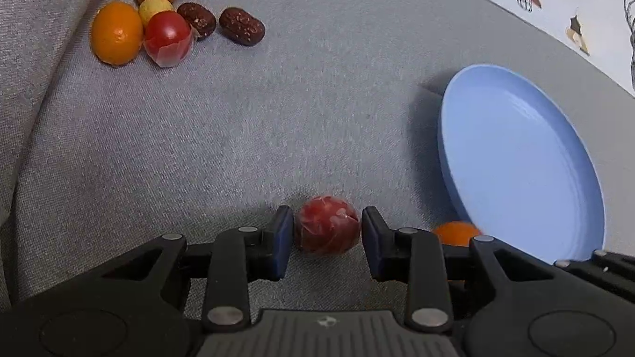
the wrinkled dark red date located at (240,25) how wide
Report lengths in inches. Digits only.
0.8
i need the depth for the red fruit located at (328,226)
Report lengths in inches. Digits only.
5.6
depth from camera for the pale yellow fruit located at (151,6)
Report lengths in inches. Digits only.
7.5
